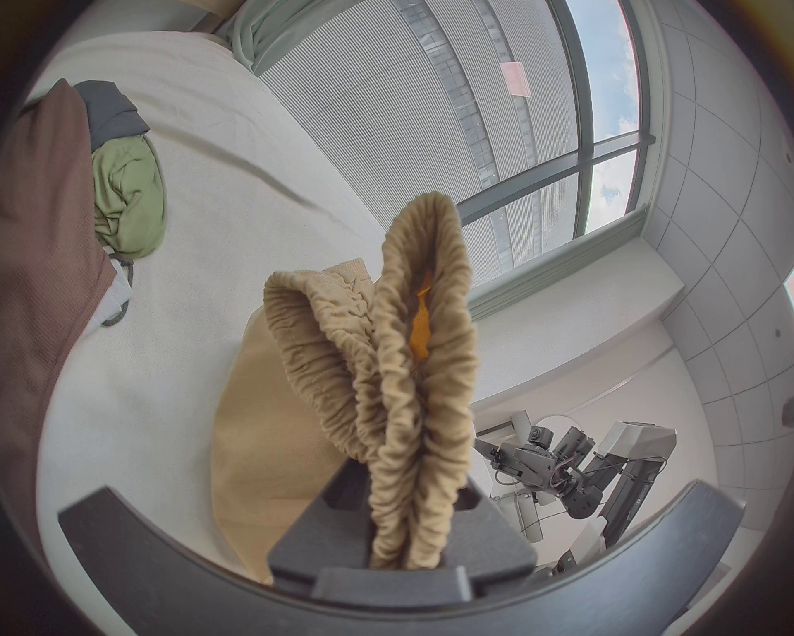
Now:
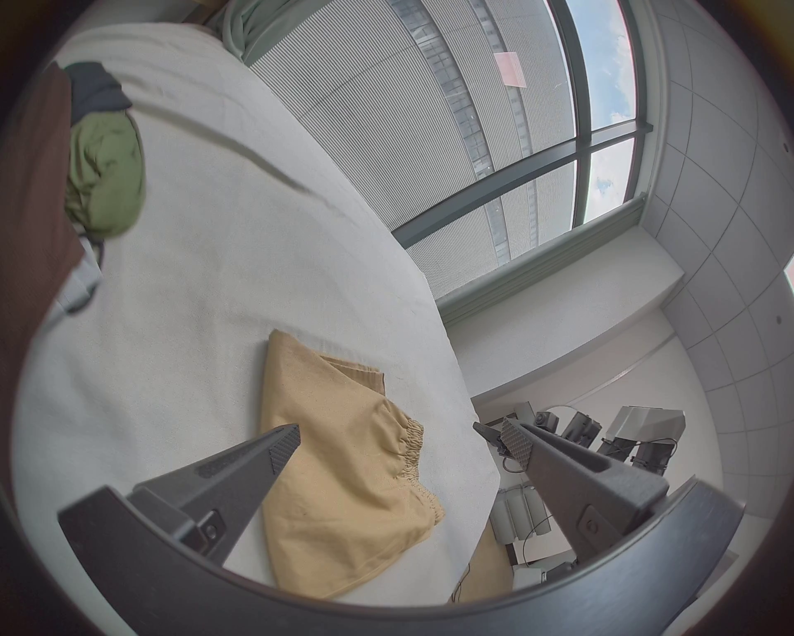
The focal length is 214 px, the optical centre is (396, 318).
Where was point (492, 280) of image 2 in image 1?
[494, 288]
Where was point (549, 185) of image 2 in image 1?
[553, 195]
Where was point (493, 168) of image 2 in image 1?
[498, 177]
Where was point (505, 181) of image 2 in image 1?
[510, 191]
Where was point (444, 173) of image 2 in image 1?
[448, 182]
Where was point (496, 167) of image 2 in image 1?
[501, 176]
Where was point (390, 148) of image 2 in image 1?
[396, 157]
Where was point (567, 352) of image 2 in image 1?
[566, 361]
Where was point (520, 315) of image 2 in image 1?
[520, 323]
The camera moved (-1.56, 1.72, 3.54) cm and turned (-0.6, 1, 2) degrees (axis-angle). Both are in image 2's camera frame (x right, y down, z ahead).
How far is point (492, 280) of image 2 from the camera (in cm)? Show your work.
In image 1: (494, 288)
Lens distortion: small
Without the rotation = (494, 288) rotated by (0.6, -1, -2) degrees = (489, 283)
Disparity in x = 489 - 492 = -3 px, too small to triangulate
Estimated depth ≈ 178.7 cm
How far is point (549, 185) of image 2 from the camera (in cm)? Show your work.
In image 1: (553, 195)
Lens distortion: too large to triangulate
Estimated depth ≈ 120.7 cm
